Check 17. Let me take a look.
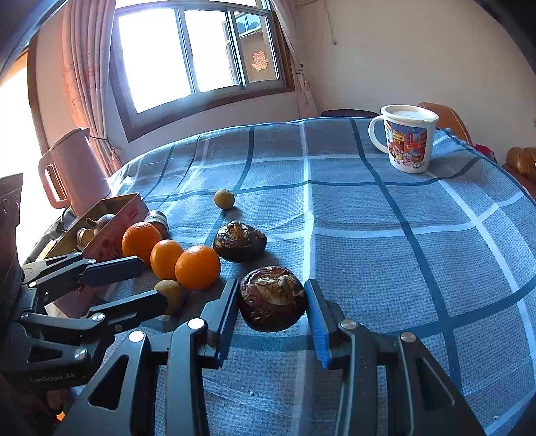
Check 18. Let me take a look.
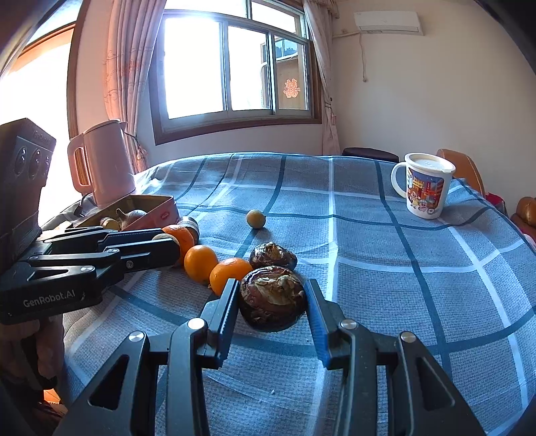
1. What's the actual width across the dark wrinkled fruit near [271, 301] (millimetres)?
35mm
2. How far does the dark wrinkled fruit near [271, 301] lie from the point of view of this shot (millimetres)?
102mm
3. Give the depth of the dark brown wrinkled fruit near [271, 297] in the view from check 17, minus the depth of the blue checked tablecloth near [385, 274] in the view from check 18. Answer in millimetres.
-85mm
